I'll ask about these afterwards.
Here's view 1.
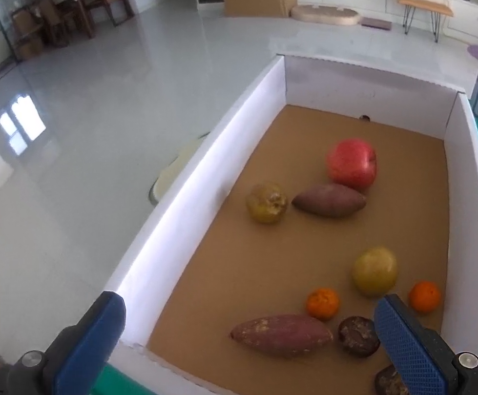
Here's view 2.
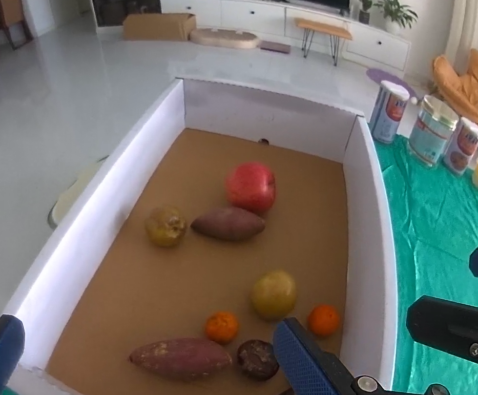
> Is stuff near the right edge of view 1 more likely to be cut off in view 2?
No
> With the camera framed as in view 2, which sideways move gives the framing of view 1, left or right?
Left
